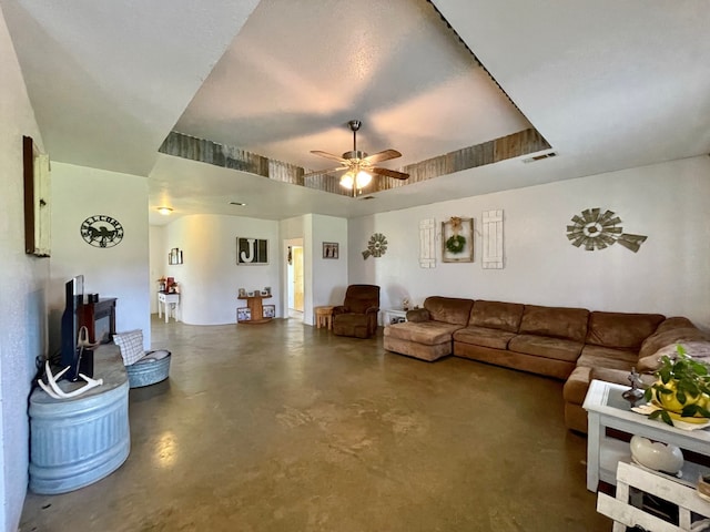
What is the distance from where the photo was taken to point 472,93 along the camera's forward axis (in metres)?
2.60

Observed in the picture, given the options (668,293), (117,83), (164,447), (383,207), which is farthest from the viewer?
(383,207)

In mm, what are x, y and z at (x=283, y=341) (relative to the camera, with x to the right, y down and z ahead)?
(-1311, 1392, 5566)

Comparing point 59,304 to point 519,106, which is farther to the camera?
point 59,304

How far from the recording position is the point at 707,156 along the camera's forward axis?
3.46 meters

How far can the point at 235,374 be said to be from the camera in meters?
3.89

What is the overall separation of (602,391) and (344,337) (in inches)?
171

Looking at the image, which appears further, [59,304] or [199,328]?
[199,328]

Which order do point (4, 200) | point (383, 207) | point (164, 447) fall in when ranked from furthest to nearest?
point (383, 207) > point (164, 447) > point (4, 200)

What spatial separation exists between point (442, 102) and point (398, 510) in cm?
309

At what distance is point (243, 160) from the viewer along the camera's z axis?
151 inches

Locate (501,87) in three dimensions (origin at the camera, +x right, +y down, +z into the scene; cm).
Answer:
(105, -127, 216)

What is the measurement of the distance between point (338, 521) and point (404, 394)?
1741mm

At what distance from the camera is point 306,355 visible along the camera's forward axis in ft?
15.4

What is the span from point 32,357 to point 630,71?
441 centimetres

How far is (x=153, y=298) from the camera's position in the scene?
9359mm

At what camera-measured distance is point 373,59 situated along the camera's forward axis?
2.16 metres

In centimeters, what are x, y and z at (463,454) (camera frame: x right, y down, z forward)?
(79, 139, 223)

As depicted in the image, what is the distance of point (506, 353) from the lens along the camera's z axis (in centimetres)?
408

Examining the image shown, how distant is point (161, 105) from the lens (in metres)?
2.18

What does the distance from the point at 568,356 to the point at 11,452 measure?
468cm

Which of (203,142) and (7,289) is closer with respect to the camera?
(7,289)

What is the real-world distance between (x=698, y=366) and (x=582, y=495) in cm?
100
